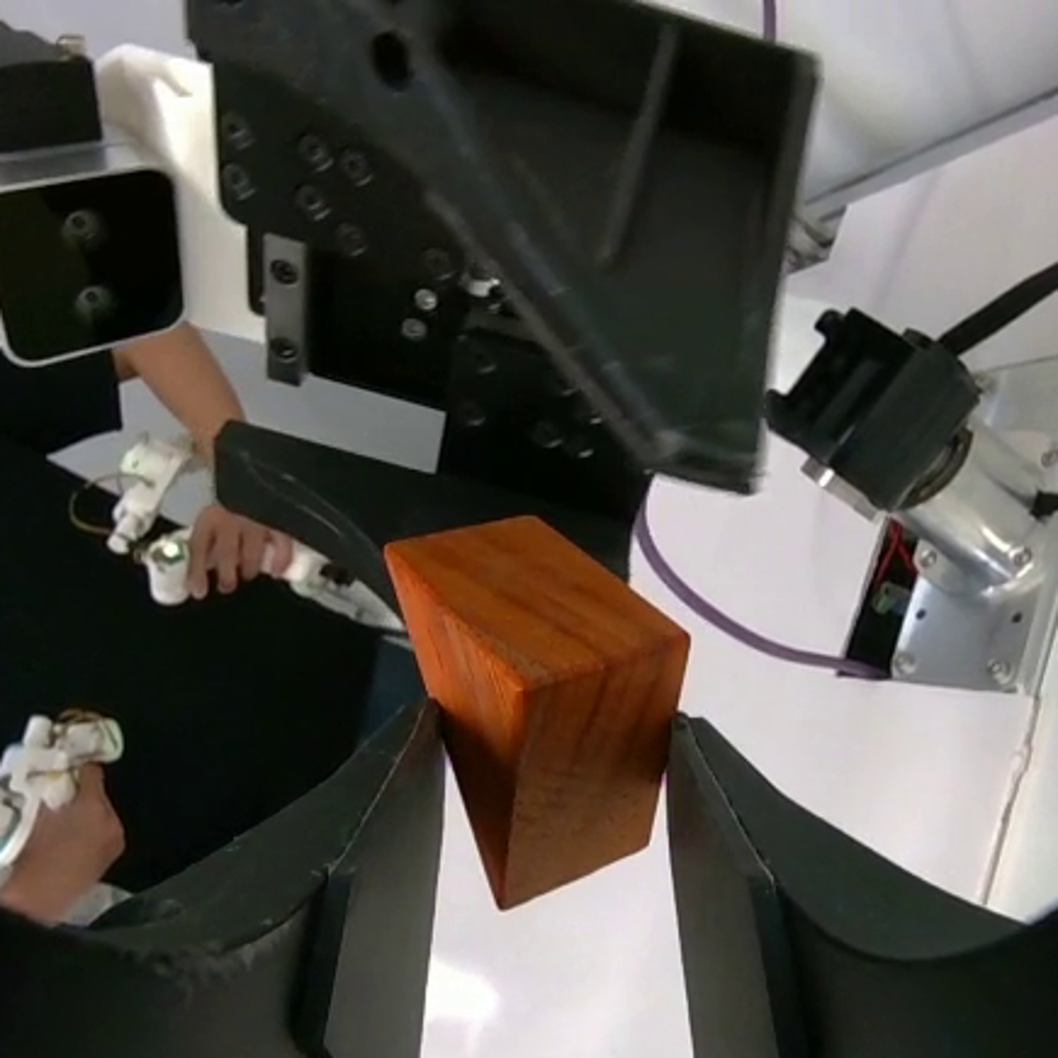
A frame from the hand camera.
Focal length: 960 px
What's the orange block's width? Tell me briefly.
About 3.7 cm.
What's the physical length of the orange block? Answer in a sentence.
It measures roughly 5.7 cm.
